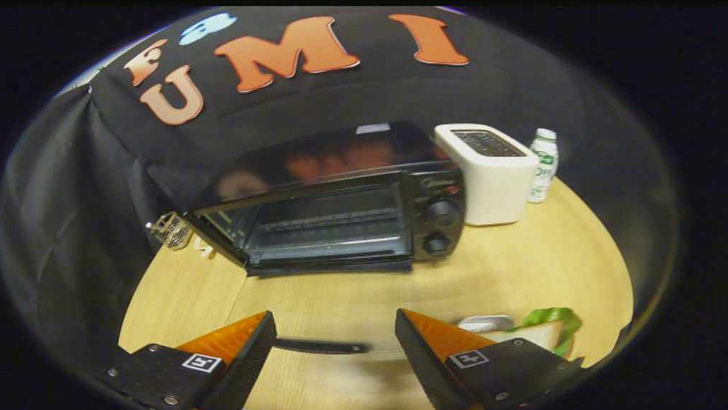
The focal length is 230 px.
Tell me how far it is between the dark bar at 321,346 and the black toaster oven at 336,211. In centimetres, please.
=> ~27.7 centimetres
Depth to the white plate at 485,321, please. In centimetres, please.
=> ~23.3 centimetres
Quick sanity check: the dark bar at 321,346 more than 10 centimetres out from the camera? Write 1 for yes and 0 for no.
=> 1
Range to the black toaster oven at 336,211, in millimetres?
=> ~442 millimetres
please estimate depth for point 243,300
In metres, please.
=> ~0.363 metres
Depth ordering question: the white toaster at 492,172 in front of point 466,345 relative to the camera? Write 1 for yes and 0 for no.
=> 0
